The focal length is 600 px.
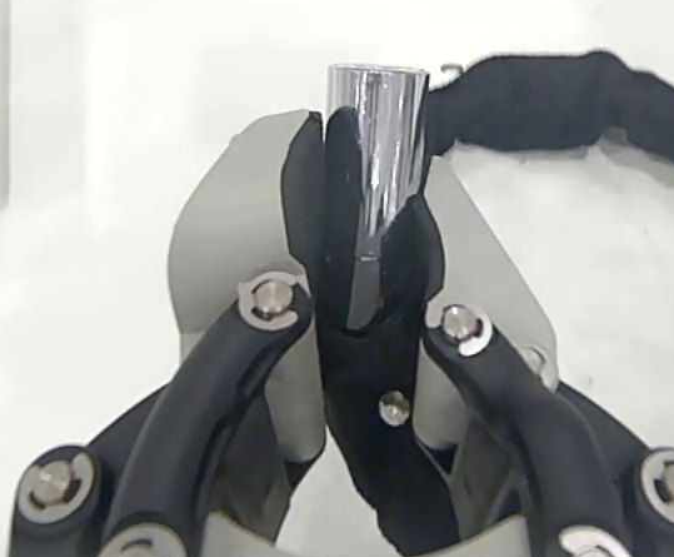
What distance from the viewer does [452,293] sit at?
0.10 m

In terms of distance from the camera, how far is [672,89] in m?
0.17

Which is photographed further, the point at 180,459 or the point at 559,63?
the point at 559,63

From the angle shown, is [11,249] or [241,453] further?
[11,249]

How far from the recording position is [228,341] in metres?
0.09

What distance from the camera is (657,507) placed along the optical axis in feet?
0.24

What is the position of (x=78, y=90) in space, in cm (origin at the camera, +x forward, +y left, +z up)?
(22.6, 10.0, 7.2)

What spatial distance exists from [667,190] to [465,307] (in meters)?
0.13

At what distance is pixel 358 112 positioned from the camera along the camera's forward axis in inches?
4.29

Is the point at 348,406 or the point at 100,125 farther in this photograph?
the point at 100,125

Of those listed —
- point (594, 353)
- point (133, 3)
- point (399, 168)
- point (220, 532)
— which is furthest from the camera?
point (133, 3)

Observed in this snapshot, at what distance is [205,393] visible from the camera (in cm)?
8.2

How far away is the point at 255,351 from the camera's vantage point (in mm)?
86

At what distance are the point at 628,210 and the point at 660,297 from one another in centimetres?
2.8

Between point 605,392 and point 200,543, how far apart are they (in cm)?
14.0

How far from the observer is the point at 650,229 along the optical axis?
182 mm

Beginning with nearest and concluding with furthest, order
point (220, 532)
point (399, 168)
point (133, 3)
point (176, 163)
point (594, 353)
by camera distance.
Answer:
point (220, 532)
point (399, 168)
point (594, 353)
point (176, 163)
point (133, 3)

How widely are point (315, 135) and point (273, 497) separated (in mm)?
64

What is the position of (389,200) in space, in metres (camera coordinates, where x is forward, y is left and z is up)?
(0.109, -0.010, 0.014)

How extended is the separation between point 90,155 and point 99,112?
0.060ft

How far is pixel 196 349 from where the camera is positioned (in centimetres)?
8.7

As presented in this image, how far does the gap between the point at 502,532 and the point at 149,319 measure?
0.503 ft

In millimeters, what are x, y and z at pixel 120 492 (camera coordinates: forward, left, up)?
(74, 25, -24)
